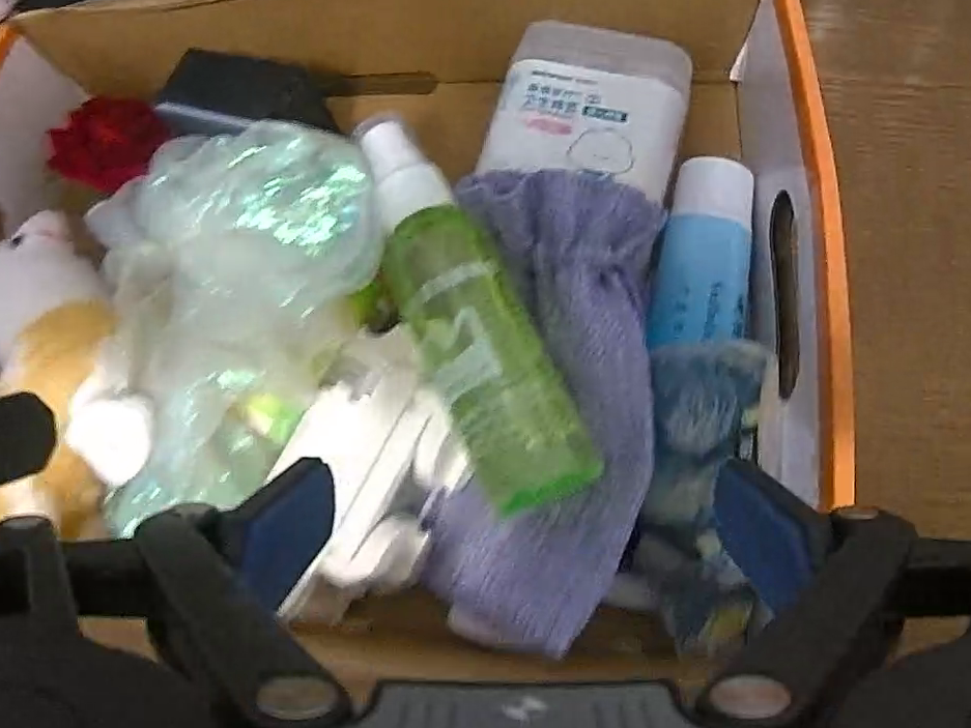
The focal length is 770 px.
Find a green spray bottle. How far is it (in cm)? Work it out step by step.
Position in the image: (516, 419)
Opposite edges: (414, 334), (511, 287)
Apparent size = sqrt((511 - 414)^2 + (334 - 287)^2) = 108 px
Actual size ≈ 2.9 cm
Distance from the camera = focal length * actual size / apparent size = 770 * 2.9 / 108 = 20.7 cm
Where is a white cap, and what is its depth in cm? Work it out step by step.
Position in the image: (712, 185)
Opposite edges: (676, 179), (753, 196)
Apparent size = sqrt((753 - 676)^2 + (196 - 179)^2) = 79 px
Actual size ≈ 2.7 cm
Distance from the camera = focal length * actual size / apparent size = 770 * 2.7 / 79 = 26.3 cm
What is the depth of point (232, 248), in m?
0.213
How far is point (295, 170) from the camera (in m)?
0.212
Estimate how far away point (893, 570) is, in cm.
7.6
